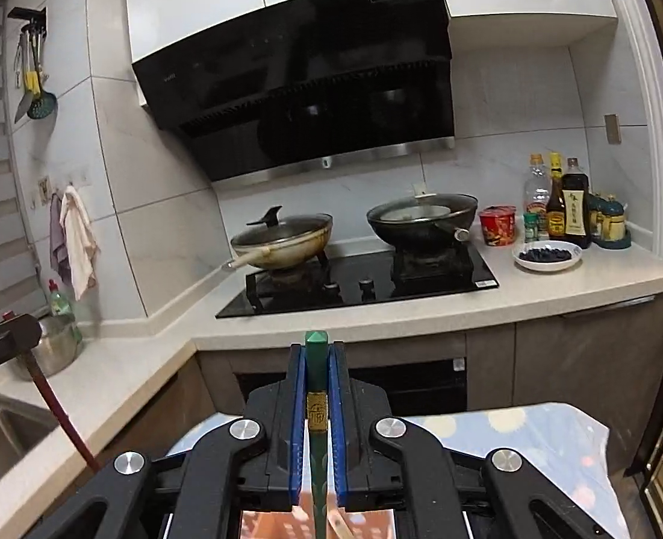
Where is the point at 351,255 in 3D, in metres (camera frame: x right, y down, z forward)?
(0.072, -0.049, 1.350)

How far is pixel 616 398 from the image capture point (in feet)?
2.532

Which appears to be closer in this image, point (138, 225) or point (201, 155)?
point (138, 225)

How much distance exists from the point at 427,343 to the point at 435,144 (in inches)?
27.47

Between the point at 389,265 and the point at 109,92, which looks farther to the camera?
the point at 389,265

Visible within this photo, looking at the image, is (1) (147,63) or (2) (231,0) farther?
(1) (147,63)

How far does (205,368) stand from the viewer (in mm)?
954

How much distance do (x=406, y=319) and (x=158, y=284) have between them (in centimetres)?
71.0

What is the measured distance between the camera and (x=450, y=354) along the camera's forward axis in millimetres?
818

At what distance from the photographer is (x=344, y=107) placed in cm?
110.0

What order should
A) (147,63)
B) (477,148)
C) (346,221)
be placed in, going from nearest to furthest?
(147,63) → (477,148) → (346,221)

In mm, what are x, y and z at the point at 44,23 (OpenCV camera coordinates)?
(-890, -769, 708)

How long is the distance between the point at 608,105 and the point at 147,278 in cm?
151.8

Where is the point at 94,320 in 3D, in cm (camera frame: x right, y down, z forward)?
(-74.4, 16.4, 100.1)

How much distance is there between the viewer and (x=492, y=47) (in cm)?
104.3

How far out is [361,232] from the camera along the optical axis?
136.3 centimetres

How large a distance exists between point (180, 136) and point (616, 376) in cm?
154.0

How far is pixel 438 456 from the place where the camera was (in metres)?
0.068

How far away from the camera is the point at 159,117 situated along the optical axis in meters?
1.007

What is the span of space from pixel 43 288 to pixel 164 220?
52.5cm

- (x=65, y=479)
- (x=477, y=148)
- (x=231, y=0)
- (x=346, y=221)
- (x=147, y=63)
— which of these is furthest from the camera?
(x=346, y=221)

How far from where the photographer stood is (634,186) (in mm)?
826

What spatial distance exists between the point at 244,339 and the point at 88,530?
0.870m
